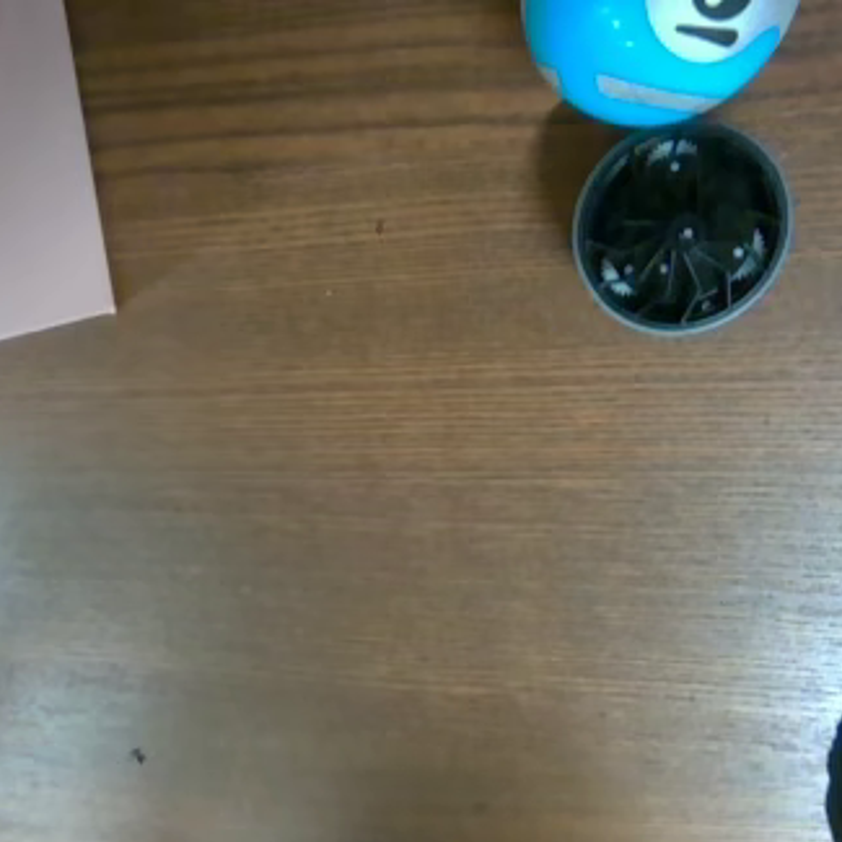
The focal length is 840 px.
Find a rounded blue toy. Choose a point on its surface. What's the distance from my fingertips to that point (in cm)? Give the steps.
Where the fingertips would meet: pixel (376, 772), depth: about 9.5 cm
Rounded blue toy: pixel (641, 60), depth: about 17.5 cm
Ahead = object depth - fingertip depth = 17.5 - 9.5 = 8.0 cm
Right of the fingertips: about 5.5 cm
Down from the fingertips: about -11.9 cm
Distance = sqrt(ahead^2 + right^2 + down^2) = sqrt(8.0^2 + 5.5^2 + (-11.9)^2) = 15.4 cm
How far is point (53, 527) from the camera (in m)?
0.31
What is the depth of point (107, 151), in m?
0.26
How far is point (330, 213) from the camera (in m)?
0.25
